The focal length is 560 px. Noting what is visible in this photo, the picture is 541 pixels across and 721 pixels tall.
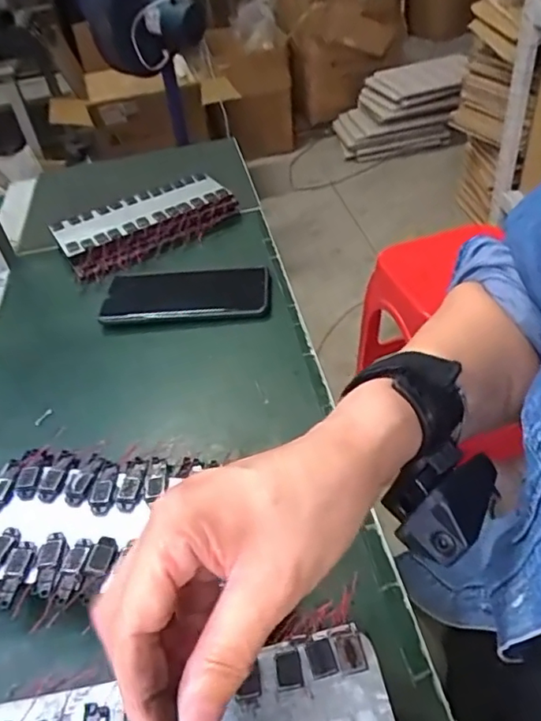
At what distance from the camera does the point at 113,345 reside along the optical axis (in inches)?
21.00

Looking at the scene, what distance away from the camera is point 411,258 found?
114.2 cm

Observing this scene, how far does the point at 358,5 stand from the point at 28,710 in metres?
2.604

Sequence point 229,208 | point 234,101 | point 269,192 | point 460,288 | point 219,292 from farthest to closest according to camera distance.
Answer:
point 269,192
point 234,101
point 229,208
point 219,292
point 460,288

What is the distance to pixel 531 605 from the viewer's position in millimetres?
233

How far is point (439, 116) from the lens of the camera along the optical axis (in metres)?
2.261

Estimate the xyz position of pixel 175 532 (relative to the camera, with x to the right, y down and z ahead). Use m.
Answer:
(-0.034, 0.062, 0.204)

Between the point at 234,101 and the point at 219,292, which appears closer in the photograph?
the point at 219,292

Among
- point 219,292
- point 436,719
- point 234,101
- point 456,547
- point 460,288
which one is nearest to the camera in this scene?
point 456,547

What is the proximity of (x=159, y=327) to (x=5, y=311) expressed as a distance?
18.1 centimetres

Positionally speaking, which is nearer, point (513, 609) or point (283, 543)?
point (283, 543)

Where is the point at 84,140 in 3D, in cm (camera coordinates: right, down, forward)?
(-71.1, -84.1, 216.1)

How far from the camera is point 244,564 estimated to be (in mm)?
207

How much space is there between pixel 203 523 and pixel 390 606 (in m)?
0.173

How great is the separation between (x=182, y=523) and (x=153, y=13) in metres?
1.676

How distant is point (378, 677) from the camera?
10.43 inches

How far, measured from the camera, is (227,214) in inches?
26.13

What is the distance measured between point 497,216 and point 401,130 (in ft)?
3.009

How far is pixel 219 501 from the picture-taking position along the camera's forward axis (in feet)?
0.697

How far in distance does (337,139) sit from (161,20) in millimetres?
1011

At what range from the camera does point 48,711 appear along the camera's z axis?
26.8cm

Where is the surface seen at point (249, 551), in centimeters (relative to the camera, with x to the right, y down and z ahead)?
(-0.8, 7.0, 20.8)

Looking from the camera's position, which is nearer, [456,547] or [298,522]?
[298,522]
